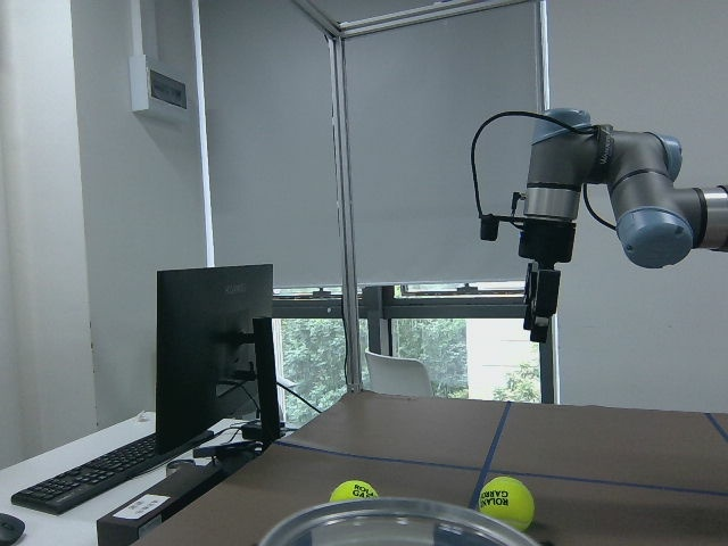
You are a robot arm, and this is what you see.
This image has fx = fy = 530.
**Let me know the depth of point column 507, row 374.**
about 262.3 centimetres

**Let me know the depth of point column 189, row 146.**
about 264.6 centimetres

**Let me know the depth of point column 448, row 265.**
about 247.8 centimetres

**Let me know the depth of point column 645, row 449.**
about 91.2 centimetres

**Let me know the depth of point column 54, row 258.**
about 210.1 centimetres

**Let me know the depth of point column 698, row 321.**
about 203.3 centimetres

